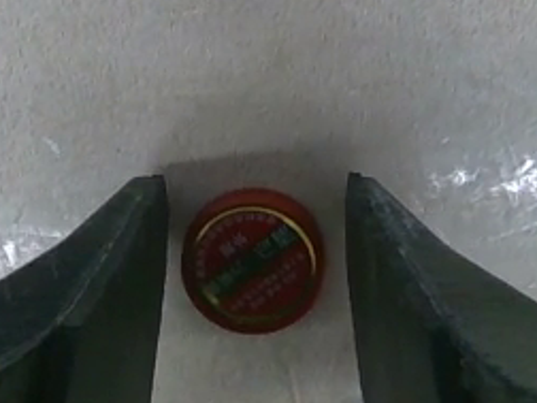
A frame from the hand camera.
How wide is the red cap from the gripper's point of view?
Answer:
2.5 cm
